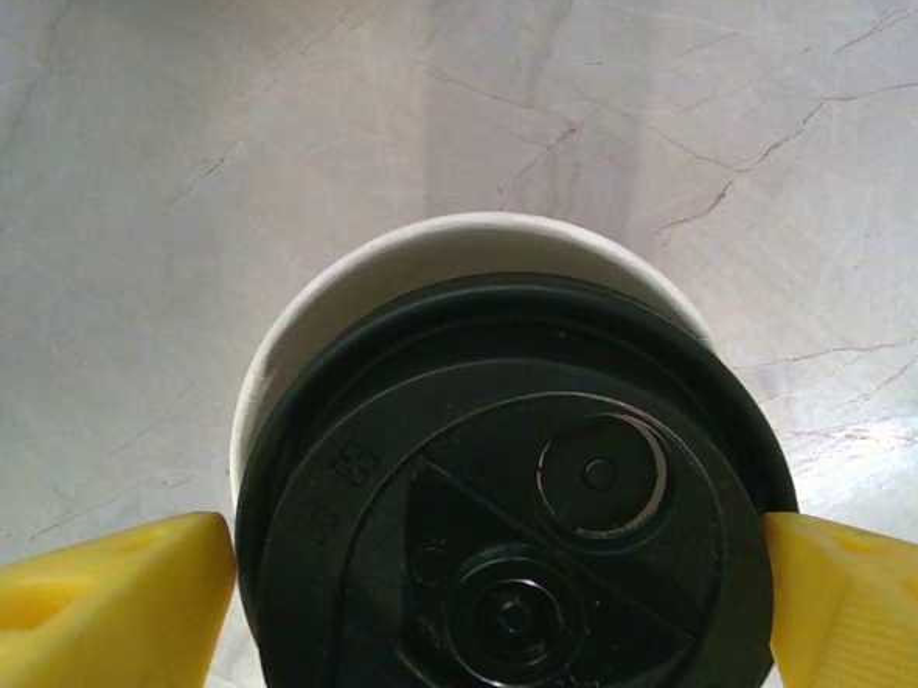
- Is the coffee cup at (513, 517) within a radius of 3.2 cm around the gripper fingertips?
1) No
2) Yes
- 2) Yes
